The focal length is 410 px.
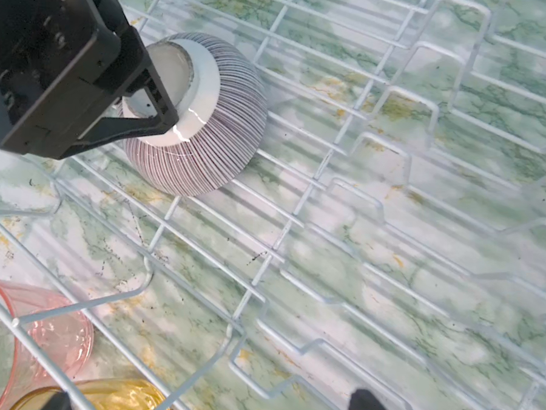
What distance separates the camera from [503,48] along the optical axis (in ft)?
0.951

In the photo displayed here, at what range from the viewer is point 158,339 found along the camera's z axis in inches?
11.76

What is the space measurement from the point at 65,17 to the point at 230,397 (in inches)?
9.49

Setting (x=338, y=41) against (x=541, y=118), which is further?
(x=338, y=41)

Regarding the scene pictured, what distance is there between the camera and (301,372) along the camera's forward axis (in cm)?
27.8

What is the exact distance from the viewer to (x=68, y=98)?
0.147m

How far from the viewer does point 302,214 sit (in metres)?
0.295

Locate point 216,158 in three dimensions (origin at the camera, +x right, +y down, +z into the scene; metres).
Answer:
(-0.037, -0.028, 0.258)

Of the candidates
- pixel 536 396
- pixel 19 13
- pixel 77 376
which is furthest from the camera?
pixel 77 376

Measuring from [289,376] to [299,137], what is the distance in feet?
0.507

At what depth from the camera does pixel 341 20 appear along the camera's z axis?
12.36 inches

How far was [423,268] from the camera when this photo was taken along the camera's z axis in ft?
0.903

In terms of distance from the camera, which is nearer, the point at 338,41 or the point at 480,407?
the point at 480,407

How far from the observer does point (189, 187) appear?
0.265 metres

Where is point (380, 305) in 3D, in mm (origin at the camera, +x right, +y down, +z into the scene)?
(65, 59, 276)

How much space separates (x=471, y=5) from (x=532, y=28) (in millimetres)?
39

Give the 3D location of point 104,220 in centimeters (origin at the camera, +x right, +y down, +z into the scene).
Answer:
(-13.9, 1.2, 32.1)

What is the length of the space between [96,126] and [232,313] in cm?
15.8

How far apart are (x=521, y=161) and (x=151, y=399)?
28.4 centimetres

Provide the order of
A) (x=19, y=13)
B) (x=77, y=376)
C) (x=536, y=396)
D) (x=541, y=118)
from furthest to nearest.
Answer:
(x=77, y=376) → (x=541, y=118) → (x=536, y=396) → (x=19, y=13)

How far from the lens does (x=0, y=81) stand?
0.149 metres

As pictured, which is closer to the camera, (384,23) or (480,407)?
(480,407)

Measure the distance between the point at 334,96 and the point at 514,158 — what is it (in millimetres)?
116
